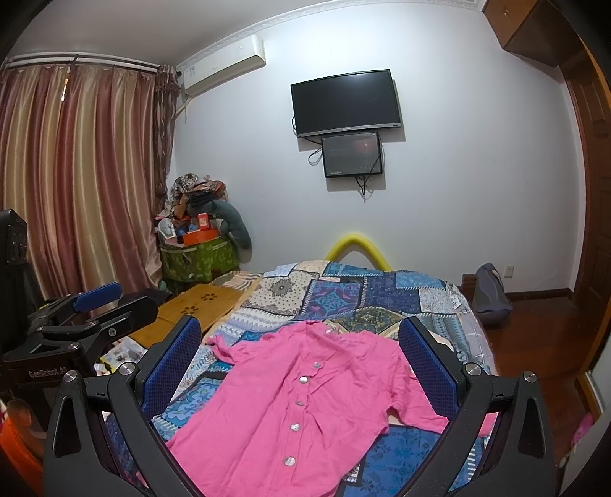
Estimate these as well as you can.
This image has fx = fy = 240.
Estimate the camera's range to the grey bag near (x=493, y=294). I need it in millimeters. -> 1116
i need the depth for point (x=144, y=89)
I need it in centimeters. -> 152.4
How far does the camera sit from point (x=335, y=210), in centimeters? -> 168.1
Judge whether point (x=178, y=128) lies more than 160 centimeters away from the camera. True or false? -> True.
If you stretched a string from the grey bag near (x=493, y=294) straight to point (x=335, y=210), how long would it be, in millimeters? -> 1272
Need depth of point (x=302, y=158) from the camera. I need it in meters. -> 1.654
